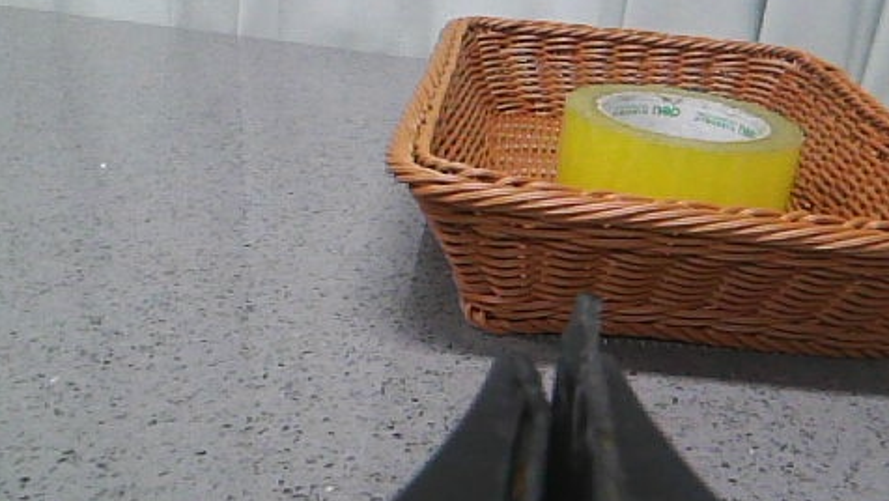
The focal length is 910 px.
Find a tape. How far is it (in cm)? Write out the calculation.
Location: (660, 141)
Endpoints: (560, 130), (797, 157)
Span in pixels = sqrt((797 - 560)^2 + (157 - 130)^2) = 239 px
Real span: about 10.5 cm
Depth = focal length * real span / span in pixels = 910 * 10.5 / 239 = 40.0 cm
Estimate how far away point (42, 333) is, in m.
0.306
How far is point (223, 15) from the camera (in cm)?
75.4
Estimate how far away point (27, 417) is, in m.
0.264
